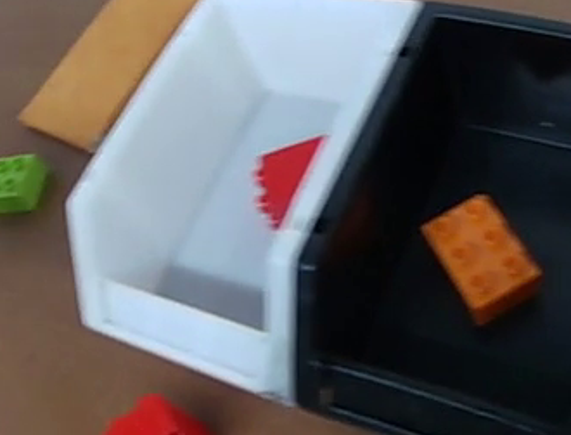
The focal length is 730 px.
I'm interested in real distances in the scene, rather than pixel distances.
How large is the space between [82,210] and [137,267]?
51mm

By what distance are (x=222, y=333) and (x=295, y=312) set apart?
45mm

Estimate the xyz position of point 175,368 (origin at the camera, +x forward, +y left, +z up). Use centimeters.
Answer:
(35.3, 5.5, -7.3)

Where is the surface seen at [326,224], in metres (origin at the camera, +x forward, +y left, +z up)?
(0.273, -0.015, -0.003)

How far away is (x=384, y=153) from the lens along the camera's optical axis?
0.29 m

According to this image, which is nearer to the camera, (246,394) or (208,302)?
(246,394)

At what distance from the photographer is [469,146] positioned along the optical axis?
35.8cm

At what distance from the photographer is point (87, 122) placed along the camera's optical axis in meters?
0.47

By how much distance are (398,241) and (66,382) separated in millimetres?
191

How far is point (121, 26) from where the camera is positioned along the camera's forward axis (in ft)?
1.62

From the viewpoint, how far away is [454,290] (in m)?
0.32

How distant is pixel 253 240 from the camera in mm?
376

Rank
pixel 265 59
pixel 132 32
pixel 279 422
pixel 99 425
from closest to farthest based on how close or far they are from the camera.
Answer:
pixel 279 422
pixel 99 425
pixel 265 59
pixel 132 32

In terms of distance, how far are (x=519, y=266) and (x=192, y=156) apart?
0.590ft

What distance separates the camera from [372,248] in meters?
0.30

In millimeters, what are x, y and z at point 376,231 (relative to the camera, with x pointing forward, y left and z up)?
(302, -37, -6)

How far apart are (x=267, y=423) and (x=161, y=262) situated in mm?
107

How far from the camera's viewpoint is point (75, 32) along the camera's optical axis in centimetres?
54.8

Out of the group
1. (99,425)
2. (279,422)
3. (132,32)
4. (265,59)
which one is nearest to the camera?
(279,422)

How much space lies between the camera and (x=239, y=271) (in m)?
0.37

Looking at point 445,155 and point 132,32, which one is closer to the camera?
point 445,155

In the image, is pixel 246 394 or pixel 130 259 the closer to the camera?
pixel 246 394

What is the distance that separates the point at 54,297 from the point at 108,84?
0.15 metres
